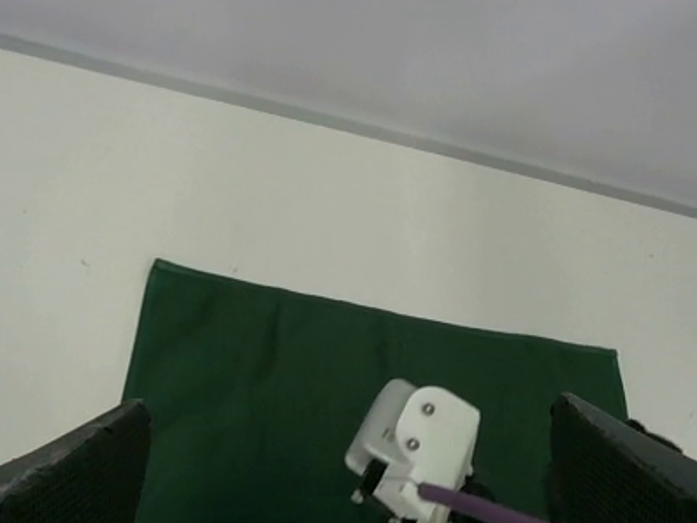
Input: Does the surface at 624,64 lie beyond 10 in of the camera? True or false?
Output: true
Input: What's the distance to the surface at 178,516 from the camera position? Answer in a sentence.
Output: The photo places the surface at 178,516 at a depth of 19.9 in.
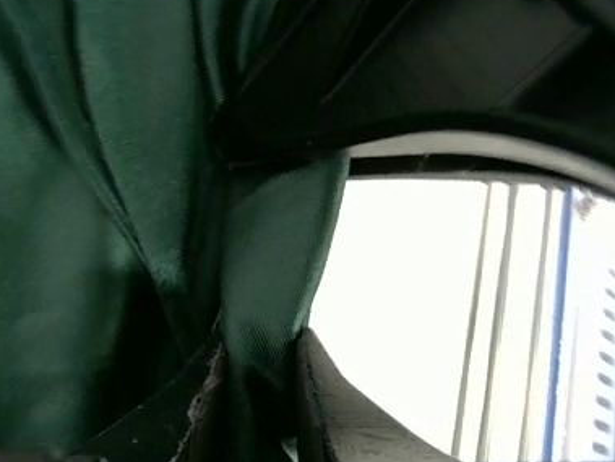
Input: Does the surface at 202,60 lie beyond 10 in of the camera? True or false?
Output: false
Input: What's the distance to the surface at 240,122 from the camera position? Answer in a sentence.
Output: The photo places the surface at 240,122 at a depth of 5.9 in.
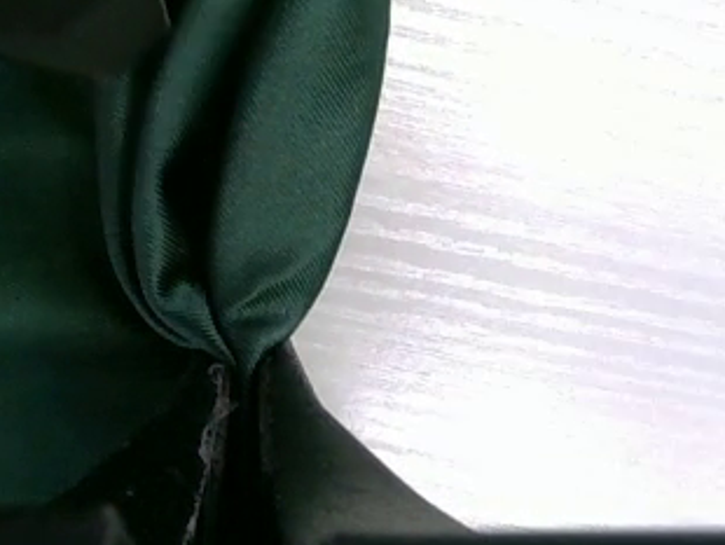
Input: Does the surface at 316,33 lie beyond 3 in of the camera? True or false?
Output: true
Input: What's the distance to the surface at 660,214 from the camera position? Answer in a sentence.
Output: The photo places the surface at 660,214 at a depth of 6.5 in.
